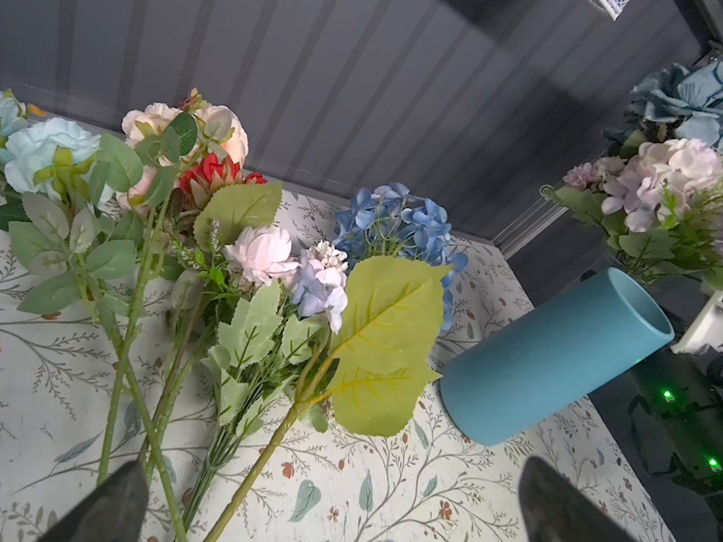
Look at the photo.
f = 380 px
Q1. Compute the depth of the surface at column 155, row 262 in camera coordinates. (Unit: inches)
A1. Maybe 12.4 inches.

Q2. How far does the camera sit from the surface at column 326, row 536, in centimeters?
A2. About 29.5 centimeters.

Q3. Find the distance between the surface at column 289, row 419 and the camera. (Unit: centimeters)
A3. Roughly 27.8 centimeters.

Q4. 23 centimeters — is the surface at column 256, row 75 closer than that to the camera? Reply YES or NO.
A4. NO

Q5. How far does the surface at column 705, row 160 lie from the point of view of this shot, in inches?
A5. Close to 13.9 inches.

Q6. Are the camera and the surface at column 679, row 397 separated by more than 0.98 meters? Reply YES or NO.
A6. NO

